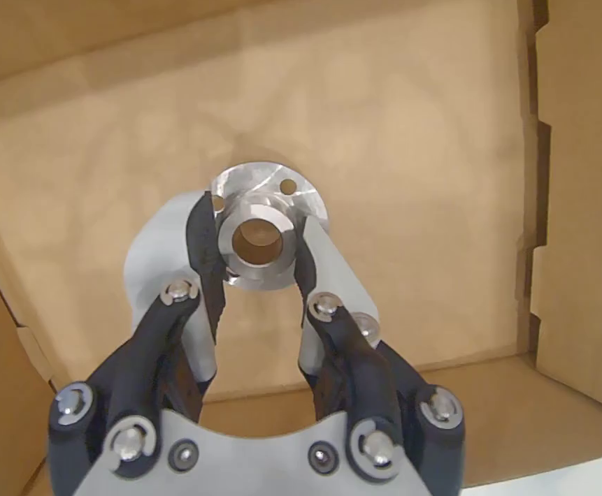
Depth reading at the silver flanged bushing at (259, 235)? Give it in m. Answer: 0.15 m
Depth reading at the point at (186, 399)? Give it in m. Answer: 0.08 m
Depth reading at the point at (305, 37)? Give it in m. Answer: 0.14 m
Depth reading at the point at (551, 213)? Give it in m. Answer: 0.18 m
